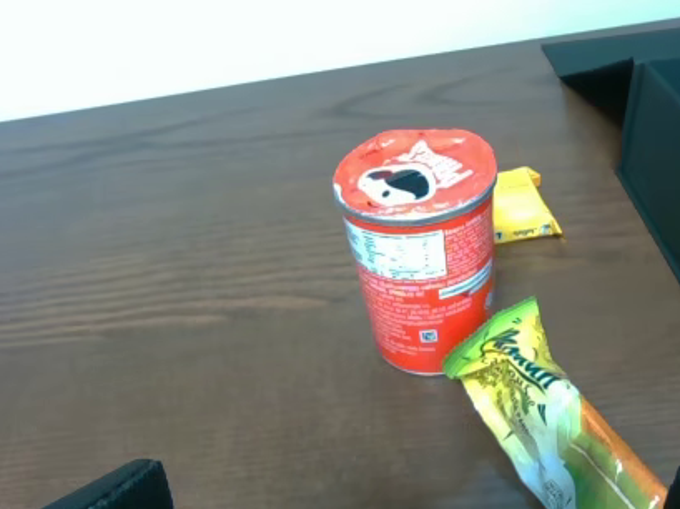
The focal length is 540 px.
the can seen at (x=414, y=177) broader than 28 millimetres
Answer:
yes
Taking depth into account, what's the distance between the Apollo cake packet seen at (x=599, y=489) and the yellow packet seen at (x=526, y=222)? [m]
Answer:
approx. 0.183 metres
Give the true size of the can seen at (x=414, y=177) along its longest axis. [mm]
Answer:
approx. 118 millimetres
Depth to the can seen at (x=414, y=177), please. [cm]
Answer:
approx. 22.4 centimetres
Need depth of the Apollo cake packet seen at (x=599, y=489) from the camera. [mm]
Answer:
approx. 196 millimetres
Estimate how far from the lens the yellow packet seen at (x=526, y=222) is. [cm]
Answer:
approx. 33.6 centimetres
